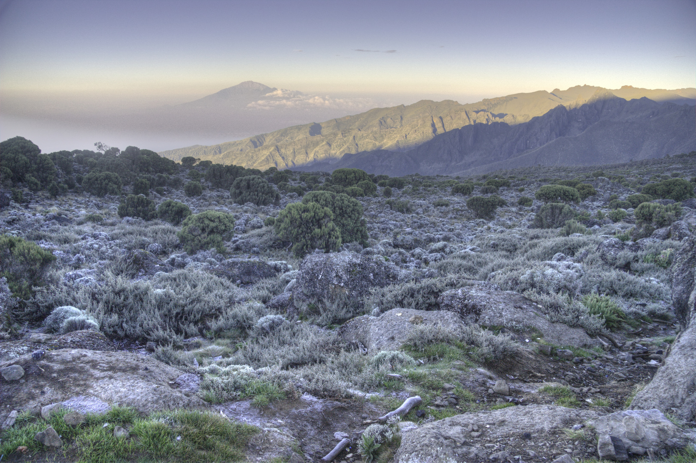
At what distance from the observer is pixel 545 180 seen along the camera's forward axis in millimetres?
42188

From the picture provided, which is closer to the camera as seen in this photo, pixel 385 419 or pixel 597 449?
pixel 597 449

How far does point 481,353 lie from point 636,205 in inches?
1037

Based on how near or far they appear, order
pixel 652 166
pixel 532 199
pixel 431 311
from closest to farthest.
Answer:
pixel 431 311
pixel 532 199
pixel 652 166

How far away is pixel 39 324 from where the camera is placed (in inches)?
218

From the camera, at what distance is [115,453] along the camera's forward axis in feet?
7.14

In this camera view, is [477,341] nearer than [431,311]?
Yes

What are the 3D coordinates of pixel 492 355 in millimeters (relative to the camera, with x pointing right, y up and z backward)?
(2052, -1763, -4547)

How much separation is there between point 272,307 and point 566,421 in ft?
20.7

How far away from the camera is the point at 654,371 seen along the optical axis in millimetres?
4391

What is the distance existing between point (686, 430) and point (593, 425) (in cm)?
59

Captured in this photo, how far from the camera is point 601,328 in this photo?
5684mm

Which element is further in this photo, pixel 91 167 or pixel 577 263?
pixel 91 167

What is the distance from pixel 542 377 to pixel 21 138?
117ft

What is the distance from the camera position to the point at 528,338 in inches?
209

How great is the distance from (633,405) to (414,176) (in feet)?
197

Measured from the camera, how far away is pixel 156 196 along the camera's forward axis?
2661 centimetres

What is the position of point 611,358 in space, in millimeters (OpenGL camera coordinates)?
(4018, -1943, -4895)

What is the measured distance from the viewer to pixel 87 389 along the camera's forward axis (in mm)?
2910

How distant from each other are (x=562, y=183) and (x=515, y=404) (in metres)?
39.2

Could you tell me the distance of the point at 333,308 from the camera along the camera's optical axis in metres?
7.14

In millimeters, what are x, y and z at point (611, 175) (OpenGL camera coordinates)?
(34375, 7374, -41875)

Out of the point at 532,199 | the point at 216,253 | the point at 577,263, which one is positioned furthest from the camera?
the point at 532,199
